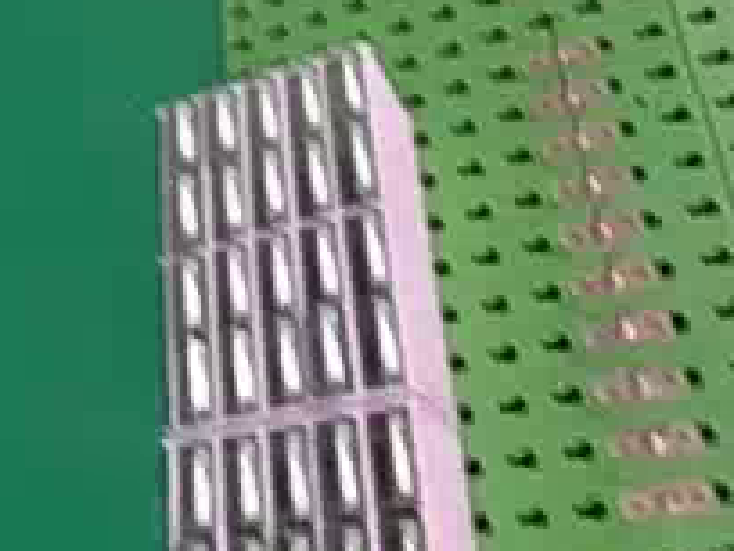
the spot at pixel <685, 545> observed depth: 64 centimeters.
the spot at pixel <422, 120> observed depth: 85 centimeters.
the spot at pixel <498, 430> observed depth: 72 centimeters.
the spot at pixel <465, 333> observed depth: 76 centimeters.
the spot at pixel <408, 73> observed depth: 88 centimeters.
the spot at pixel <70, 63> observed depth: 65 centimeters.
